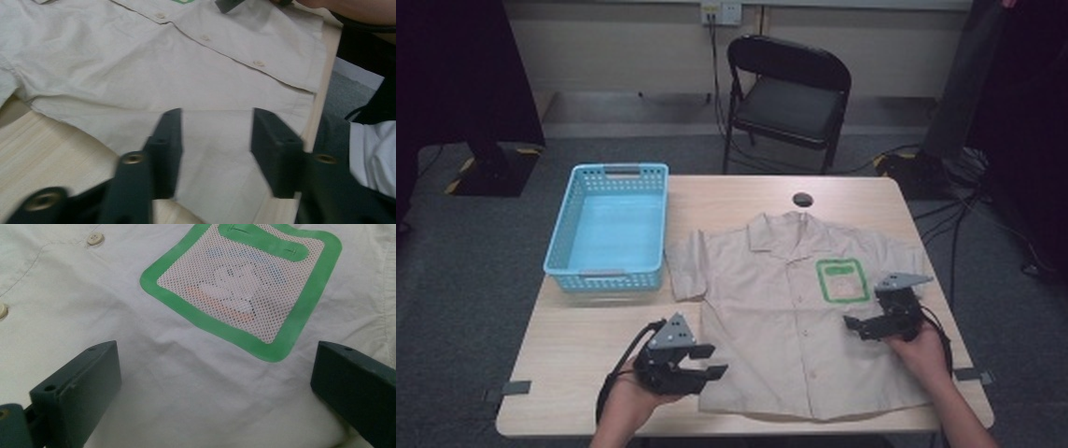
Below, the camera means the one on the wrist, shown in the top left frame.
[request] Along the camera's optical axis, how much farther is the surface at <299, 20> than the fabric @ <215, 135> in centimetres? Answer in JSON.
[reply] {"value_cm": 17}
[request] So is the surface at <203, 119> further from the camera than 9 centimetres, would you say? Answer in JSON.
[reply] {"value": true}
[request] Can you tell how far the surface at <113, 64> is from the camera in centimetres? Answer in JSON.
[reply] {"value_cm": 21}
[request] Quick one: the surface at <15, 152> or the surface at <316, 73>, which is farther out from the camera? Answer in JSON.
[reply] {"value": "surface at <316, 73>"}
[request] Calculate the distance from the surface at <316, 73> to the fabric @ <215, 135>. Report lengths in centimetres. Answer in JSON.
[reply] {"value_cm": 18}
